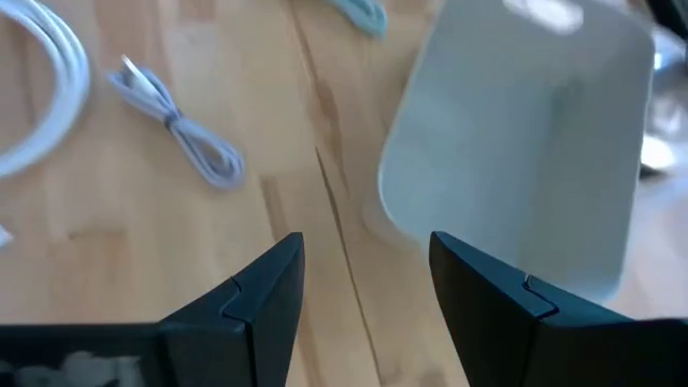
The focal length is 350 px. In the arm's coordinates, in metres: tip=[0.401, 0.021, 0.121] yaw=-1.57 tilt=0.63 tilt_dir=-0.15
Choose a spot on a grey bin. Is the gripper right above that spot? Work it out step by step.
Grey bin: pixel (516, 151)
Where the gripper would land: (339, 269)
Offset right in the image ~ 0.141 m
Offset up in the image ~ 0.092 m
Image right, in the arm's axes = (cos(yaw), sin(yaw)) = (cos(-1.57), sin(-1.57)) = (0.001, -1.000)
Image up, in the arm's axes = (-sin(yaw), cos(yaw)) = (1.000, 0.001)
Move = offset right * image right + offset up * image up = 0.141 * (0.001, -1.000) + 0.092 * (1.000, 0.001) = (0.092, -0.141) m
New position = tip + move = (0.401, 0.021) + (0.092, -0.141) = (0.493, -0.120) m
Distance to move = sqrt(0.092**2 + (-0.141)**2) = 0.168 m
Lined up (within 0.02 m)? 0.168 >= 0.02, so no
